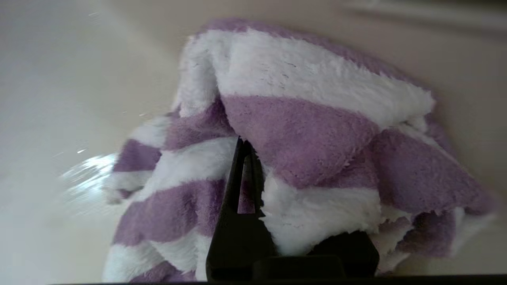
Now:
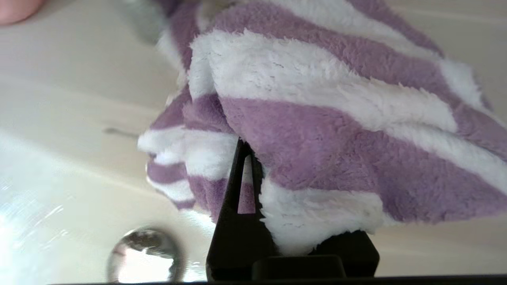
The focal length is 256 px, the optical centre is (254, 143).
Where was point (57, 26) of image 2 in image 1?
out of view
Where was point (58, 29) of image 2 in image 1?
out of view
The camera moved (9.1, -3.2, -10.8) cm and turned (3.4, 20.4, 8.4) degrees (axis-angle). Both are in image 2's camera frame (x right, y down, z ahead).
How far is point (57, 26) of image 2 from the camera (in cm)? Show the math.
Same point in image 1: out of view, so can't triangulate
Estimated depth ≈ 16.8 cm
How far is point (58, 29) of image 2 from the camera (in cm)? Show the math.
Same point in image 1: out of view, so can't triangulate
Estimated depth ≈ 16.8 cm
